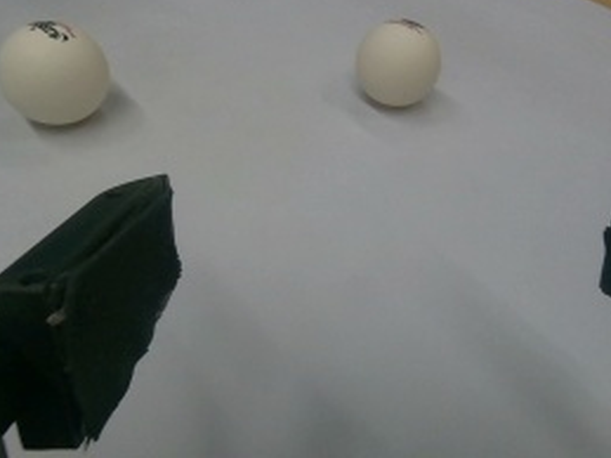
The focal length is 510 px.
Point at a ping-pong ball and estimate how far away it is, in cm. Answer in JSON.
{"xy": [55, 76], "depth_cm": 18.5}
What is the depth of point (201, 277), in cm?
16.3
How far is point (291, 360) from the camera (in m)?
0.146
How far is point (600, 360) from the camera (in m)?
0.158
